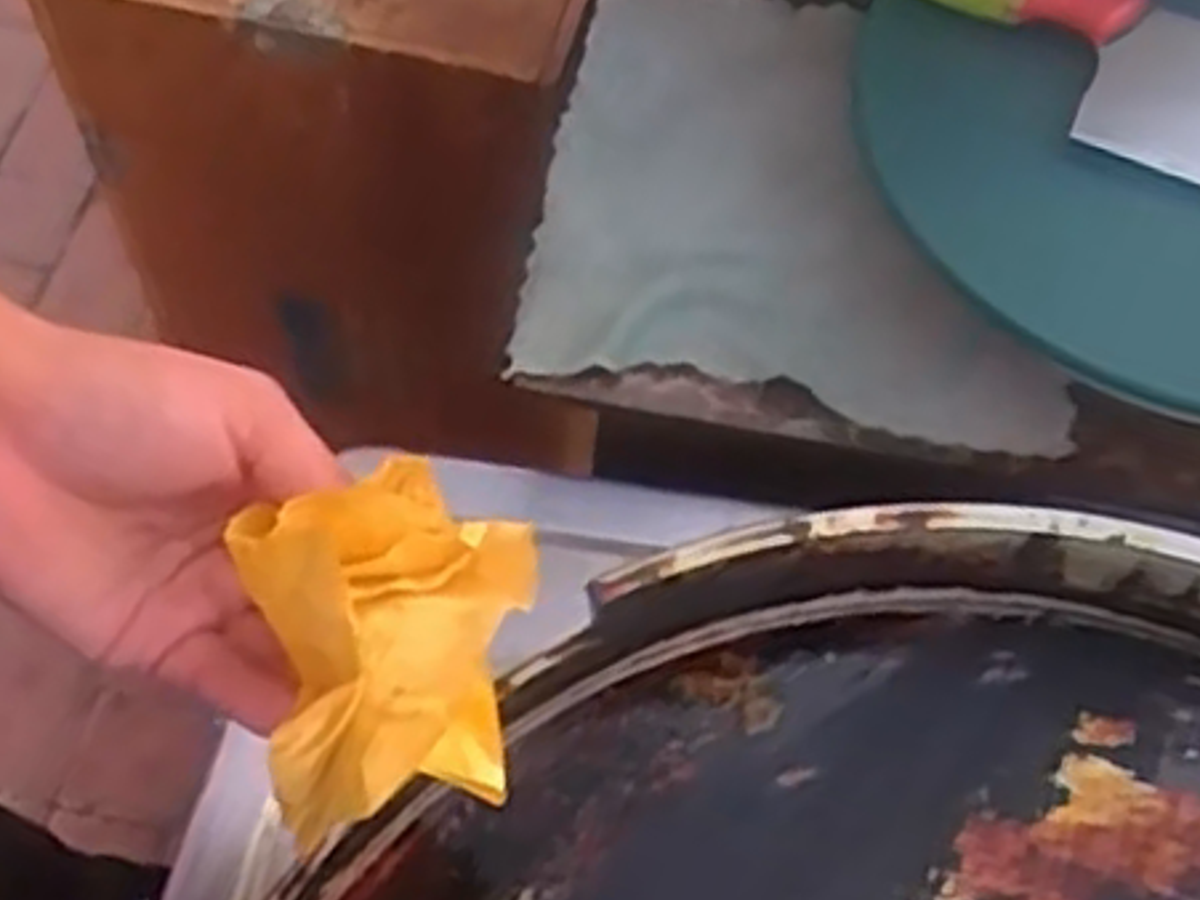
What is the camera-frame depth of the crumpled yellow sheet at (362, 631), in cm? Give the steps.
Edges: (373, 466), (373, 816)
Real span across the line of sight ~ 8.1 cm
Span in pixels = 816 - 466 = 350 px
Focal length ~ 1570 px
Depth = focal length * real span / span in pixels = 1570 * 8.1 / 350 = 36.3 cm
